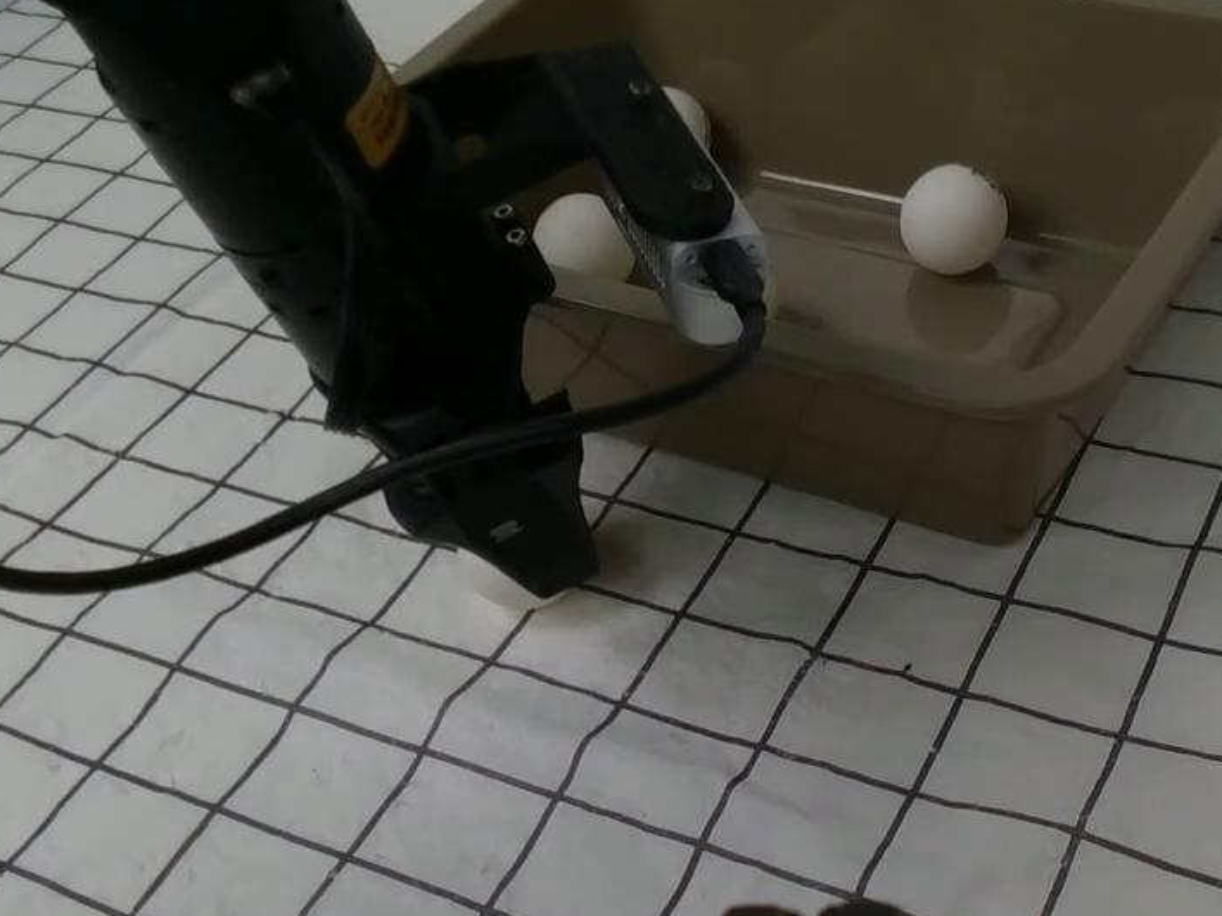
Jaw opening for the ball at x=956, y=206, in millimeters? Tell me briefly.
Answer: The ball at x=956, y=206 is roughly 41 millimeters across.
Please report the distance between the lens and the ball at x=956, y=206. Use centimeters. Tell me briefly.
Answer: In this image, the depth of the ball at x=956, y=206 is roughly 59.3 centimeters.
